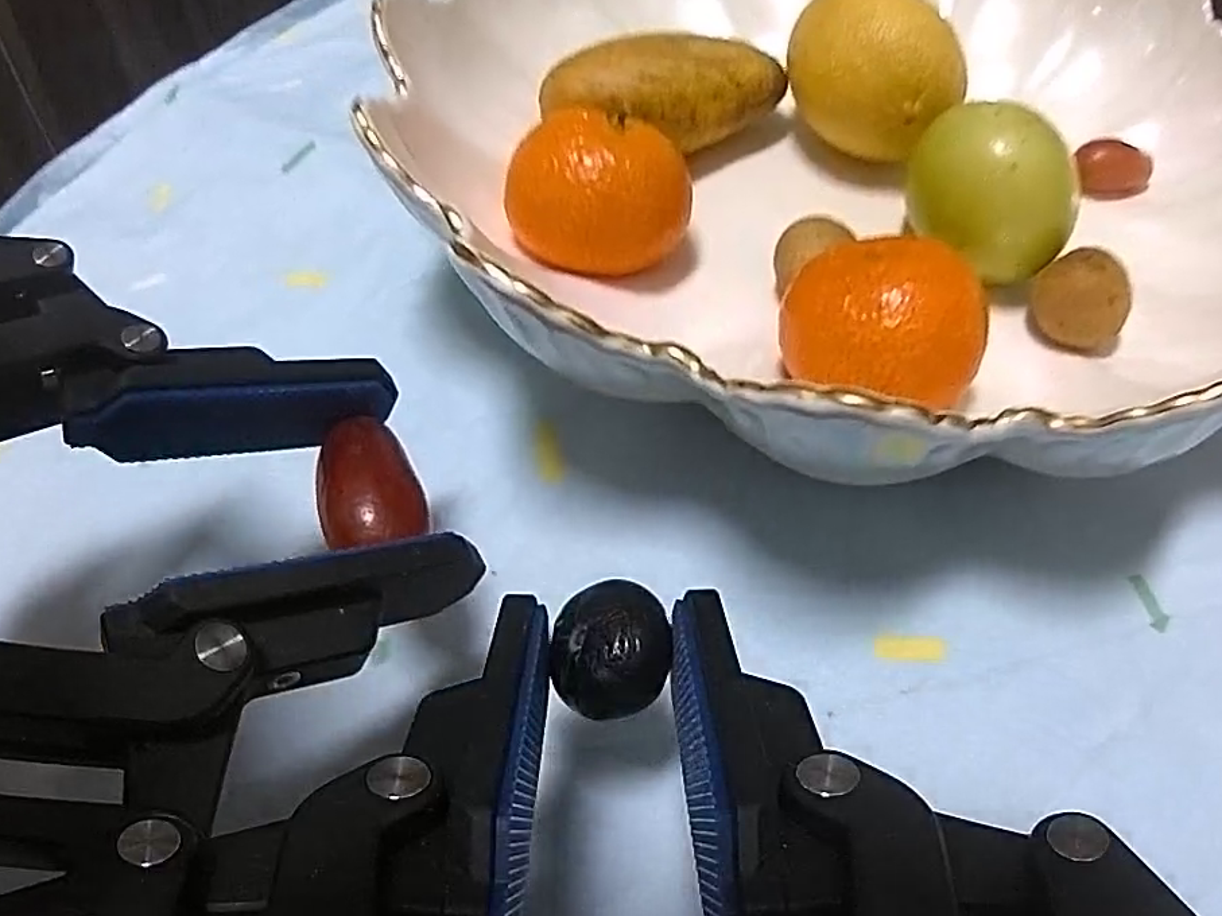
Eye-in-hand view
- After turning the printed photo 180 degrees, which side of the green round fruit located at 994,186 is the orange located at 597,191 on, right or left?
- right
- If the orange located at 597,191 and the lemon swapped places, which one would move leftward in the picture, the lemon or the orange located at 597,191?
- the lemon
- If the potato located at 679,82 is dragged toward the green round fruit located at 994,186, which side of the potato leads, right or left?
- right
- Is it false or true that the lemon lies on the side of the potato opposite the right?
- false
